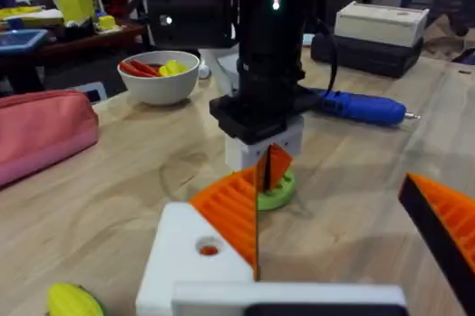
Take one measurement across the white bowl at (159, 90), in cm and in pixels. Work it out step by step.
Actual span ≈ 13.3 cm
Opposite edges: (122, 77), (197, 77)
Span in the image = 197 - 122 = 75 px
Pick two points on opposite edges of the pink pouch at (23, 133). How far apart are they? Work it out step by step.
Actual span ≈ 11.1 cm
Opposite edges: (14, 96), (33, 171)
Span in the image = sqrt((33 - 14)^2 + (171 - 96)^2) = 77 px
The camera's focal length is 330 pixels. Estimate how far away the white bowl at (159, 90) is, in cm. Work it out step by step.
Depth = focal length * actual span / span in the image = 330 * 13.3 / 75 = 58.5 cm
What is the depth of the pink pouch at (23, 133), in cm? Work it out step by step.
Depth = focal length * actual span / span in the image = 330 * 11.1 / 77 = 47.6 cm
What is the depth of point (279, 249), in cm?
36.2
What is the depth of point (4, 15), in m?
1.481
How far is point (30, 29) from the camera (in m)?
1.390
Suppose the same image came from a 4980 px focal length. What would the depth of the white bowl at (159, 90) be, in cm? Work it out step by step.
Depth = focal length * actual span / span in the image = 4980 * 13.3 / 75 = 883.1 cm
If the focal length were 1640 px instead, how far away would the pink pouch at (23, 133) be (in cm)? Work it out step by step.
Depth = focal length * actual span / span in the image = 1640 * 11.1 / 77 = 236.4 cm
